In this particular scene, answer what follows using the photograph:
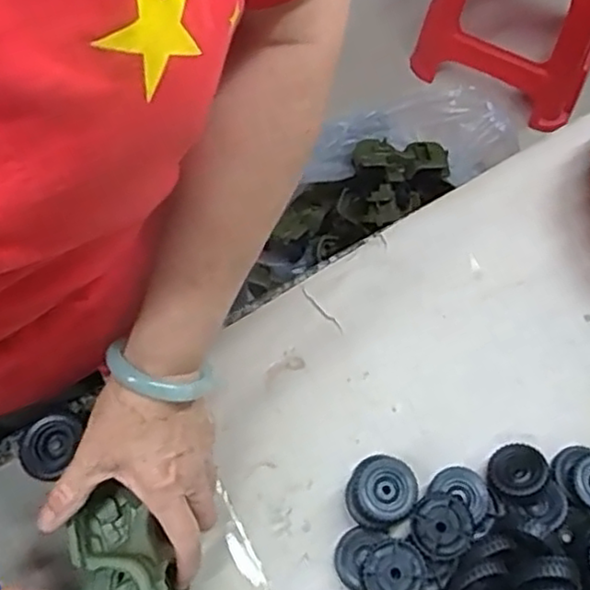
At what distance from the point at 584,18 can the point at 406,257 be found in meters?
1.031

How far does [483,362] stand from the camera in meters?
0.548

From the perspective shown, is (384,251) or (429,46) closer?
(384,251)

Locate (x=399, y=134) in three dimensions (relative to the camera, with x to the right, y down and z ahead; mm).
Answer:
(218, -330, 1321)

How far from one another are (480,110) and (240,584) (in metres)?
1.104

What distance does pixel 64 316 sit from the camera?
0.366m

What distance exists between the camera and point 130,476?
0.424 meters

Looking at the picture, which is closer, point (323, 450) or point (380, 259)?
point (323, 450)

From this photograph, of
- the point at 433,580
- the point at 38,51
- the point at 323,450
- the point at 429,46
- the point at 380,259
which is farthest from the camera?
the point at 429,46

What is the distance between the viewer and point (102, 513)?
1.506 feet

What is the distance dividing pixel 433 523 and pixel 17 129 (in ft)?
1.284

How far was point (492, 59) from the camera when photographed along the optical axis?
145.0 centimetres

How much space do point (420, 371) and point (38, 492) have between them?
307 mm

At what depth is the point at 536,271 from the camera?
0.577 metres

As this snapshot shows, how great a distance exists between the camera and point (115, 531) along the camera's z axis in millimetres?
459

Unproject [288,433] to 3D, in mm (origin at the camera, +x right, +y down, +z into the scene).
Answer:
(-3, 107, 528)

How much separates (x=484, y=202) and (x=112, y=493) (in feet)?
1.295

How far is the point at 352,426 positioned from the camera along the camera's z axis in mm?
526

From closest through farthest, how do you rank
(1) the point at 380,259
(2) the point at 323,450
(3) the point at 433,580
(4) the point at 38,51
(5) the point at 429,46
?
(4) the point at 38,51
(3) the point at 433,580
(2) the point at 323,450
(1) the point at 380,259
(5) the point at 429,46

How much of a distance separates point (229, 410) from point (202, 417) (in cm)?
8.4

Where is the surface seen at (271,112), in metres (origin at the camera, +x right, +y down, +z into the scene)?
(-0.011, -0.094, 0.338)

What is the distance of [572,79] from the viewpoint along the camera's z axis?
4.611ft
